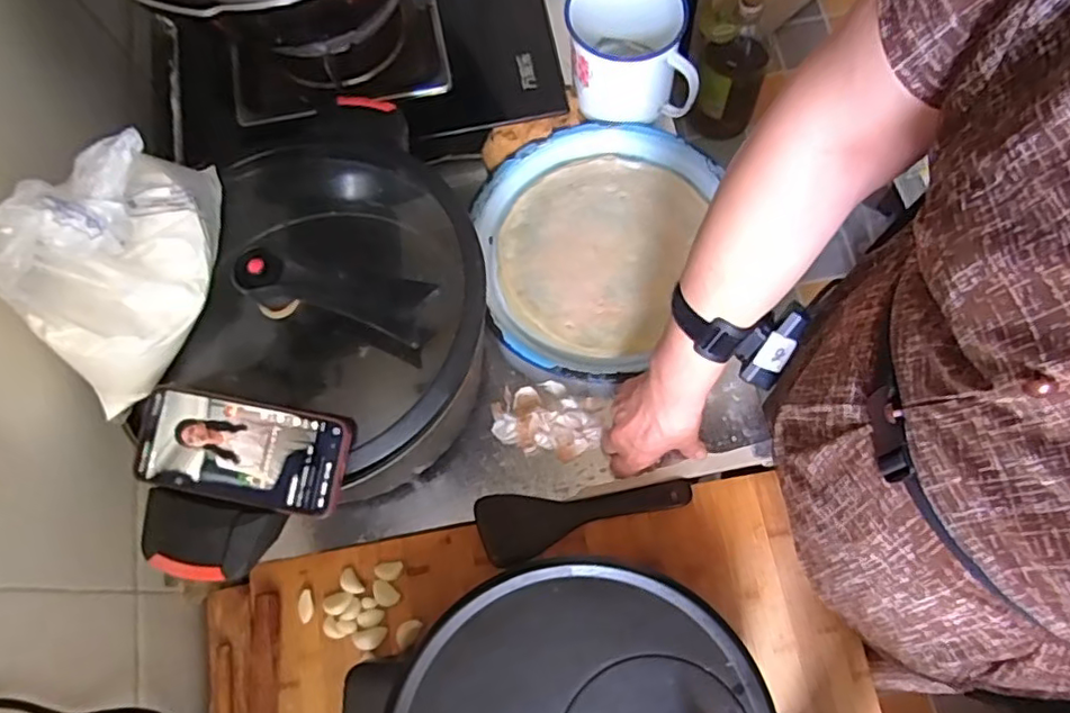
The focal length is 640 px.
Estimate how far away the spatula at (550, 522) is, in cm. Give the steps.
Edge pixels: (473, 519), (691, 500)
True size across the view ≈ 21.7 cm
Apparent size = √((691 − 473)² + (519 − 500)²) = 219 px
Distance from the camera = focal length × true size ÷ apparent size = 640 × 21.7 ÷ 219 = 63.4 cm
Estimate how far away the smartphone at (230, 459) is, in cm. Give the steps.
Edge pixels: (137, 435), (346, 472)
True size across the view ≈ 16.5 cm
Apparent size = √((346 − 137)² + (472 − 435)²) = 212 px
Distance from the camera = focal length × true size ÷ apparent size = 640 × 16.5 ÷ 212 = 49.8 cm
